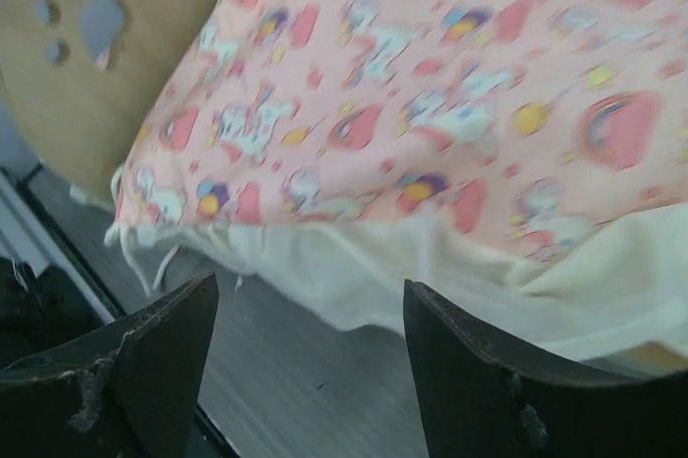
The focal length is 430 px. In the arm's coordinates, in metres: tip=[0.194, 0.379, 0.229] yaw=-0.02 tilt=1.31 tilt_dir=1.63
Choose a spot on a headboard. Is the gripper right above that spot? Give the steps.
Headboard: pixel (77, 104)
Where the gripper would land: (393, 368)
Error right in the picture ≈ -0.187 m
Error up in the picture ≈ 0.166 m
Picture right, in the arm's axes = (cos(yaw), sin(yaw)) = (cos(-0.02), sin(-0.02)) = (1.000, -0.020)
Picture up, in the arm's axes = (-sin(yaw), cos(yaw)) = (0.020, 1.000)
Move = error right × picture right + error up × picture up = -0.187 × (1.000, -0.020) + 0.166 × (0.020, 1.000) = (-0.184, 0.170) m
Target = tip + move = (0.194, 0.379) + (-0.184, 0.170) = (0.010, 0.549) m
Length of the move = √((-0.184)² + 0.170²) = 0.251 m
Lined up (within 0.02 m)? 0.251 ≥ 0.02, so no
